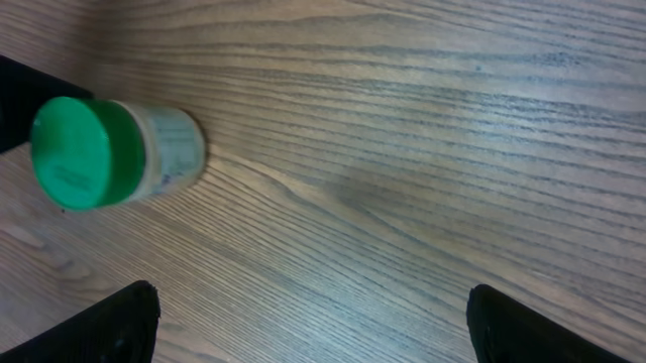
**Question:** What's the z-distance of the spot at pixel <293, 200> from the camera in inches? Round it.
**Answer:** 9 in

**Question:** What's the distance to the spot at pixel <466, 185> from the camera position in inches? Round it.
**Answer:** 8 in

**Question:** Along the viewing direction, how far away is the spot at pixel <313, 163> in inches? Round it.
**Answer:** 9 in

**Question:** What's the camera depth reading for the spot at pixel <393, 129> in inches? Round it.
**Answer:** 8 in

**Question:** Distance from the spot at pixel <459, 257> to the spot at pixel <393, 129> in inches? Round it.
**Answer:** 4 in

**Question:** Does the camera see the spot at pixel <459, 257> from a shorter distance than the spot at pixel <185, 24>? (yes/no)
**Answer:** yes

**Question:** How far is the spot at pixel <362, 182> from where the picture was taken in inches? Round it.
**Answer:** 9 in

